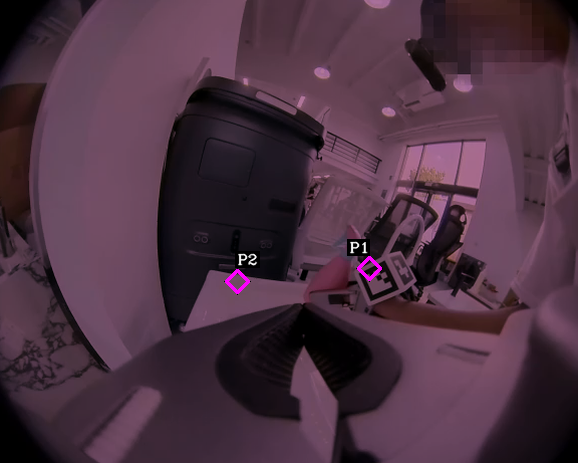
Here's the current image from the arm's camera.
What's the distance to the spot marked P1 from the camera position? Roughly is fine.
22 centimetres

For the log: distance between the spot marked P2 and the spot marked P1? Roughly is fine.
33 centimetres

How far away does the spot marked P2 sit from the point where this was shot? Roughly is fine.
39 centimetres

